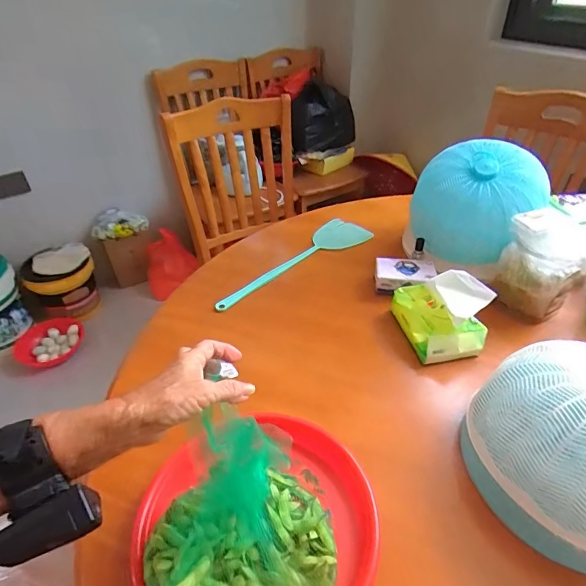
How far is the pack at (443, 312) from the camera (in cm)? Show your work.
Edges: (392, 297), (496, 296)
True span ≈ 16.8 cm
Span in the image = sqrt((496 - 392)^2 + (297 - 296)^2) = 104 px
Focal length ≈ 410 px
Distance from the camera = focal length * true span / span in the image = 410 * 16.8 / 104 = 66.2 cm
